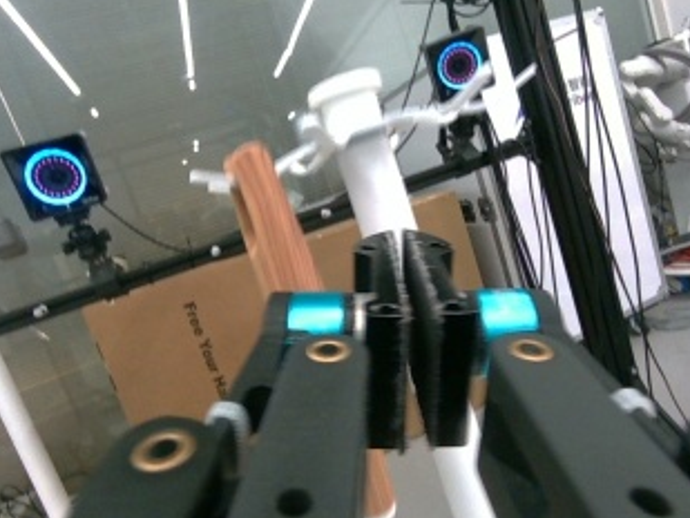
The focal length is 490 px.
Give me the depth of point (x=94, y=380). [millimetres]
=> Depth: 2268 mm.
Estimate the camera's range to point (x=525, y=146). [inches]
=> Approximately 47.7 in.
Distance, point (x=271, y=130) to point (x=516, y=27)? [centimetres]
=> I'd say 166.7 cm.
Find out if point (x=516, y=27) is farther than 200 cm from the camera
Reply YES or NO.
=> NO
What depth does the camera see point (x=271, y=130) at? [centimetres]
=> 260.2 cm or so.
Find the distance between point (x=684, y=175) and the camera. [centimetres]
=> Around 251.7 cm.
